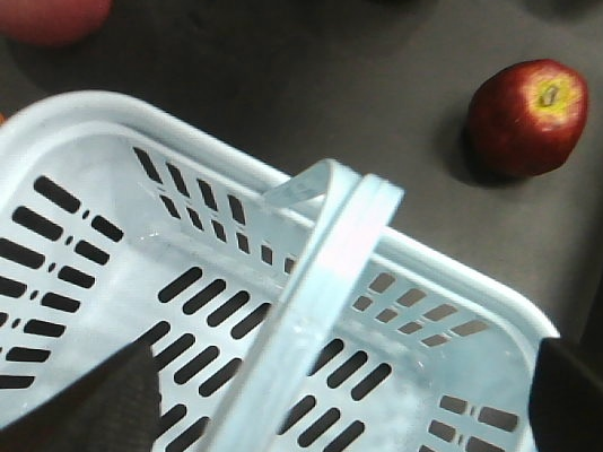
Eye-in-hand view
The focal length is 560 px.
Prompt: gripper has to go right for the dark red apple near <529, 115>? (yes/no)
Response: Yes.

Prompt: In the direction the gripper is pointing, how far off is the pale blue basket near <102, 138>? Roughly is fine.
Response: 16 centimetres.

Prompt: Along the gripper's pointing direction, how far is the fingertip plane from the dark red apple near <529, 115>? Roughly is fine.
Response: 25 centimetres.

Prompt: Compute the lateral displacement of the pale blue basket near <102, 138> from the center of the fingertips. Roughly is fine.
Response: Left 11 centimetres.

